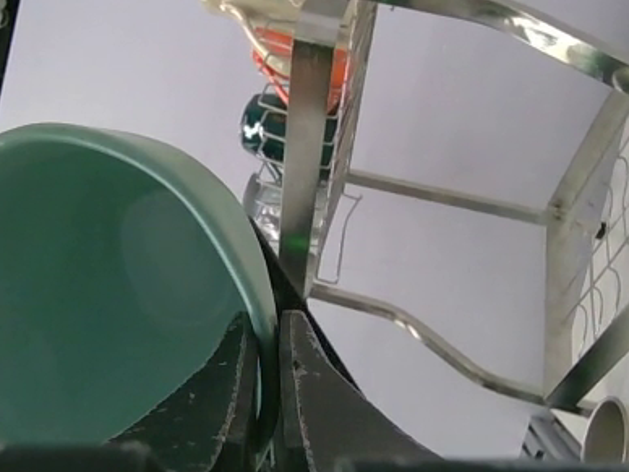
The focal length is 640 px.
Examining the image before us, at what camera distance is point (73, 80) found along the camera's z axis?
98.3 centimetres

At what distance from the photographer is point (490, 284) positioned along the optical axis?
93.1 centimetres

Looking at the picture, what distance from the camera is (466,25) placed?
3.027ft

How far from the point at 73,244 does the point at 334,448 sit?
119 millimetres

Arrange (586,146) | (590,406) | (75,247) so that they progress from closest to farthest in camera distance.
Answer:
(75,247) < (590,406) < (586,146)

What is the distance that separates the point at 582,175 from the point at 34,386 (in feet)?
2.48

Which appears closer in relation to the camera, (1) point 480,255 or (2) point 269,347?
(2) point 269,347

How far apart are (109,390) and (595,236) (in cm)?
72.3

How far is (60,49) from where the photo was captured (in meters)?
0.98

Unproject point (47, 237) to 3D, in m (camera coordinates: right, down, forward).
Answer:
(-0.070, 0.000, 0.164)

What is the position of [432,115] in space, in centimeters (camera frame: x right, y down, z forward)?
(17.1, -17.5, 93.1)

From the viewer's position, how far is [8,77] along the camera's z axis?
99.5cm

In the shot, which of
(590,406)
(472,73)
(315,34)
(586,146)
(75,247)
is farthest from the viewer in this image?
(472,73)

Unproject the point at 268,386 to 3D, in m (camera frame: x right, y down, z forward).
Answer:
(-0.007, 0.023, 0.096)

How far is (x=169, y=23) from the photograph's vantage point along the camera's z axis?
96.5 cm

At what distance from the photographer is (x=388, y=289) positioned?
3.105 ft

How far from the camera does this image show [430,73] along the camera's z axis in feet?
3.05

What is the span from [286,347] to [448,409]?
89.1cm

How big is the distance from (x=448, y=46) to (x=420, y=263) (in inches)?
12.51

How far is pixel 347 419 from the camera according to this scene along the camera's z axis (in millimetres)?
84

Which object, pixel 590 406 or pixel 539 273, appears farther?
pixel 539 273

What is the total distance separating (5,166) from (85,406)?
2.64 inches

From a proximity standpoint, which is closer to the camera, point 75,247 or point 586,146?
point 75,247
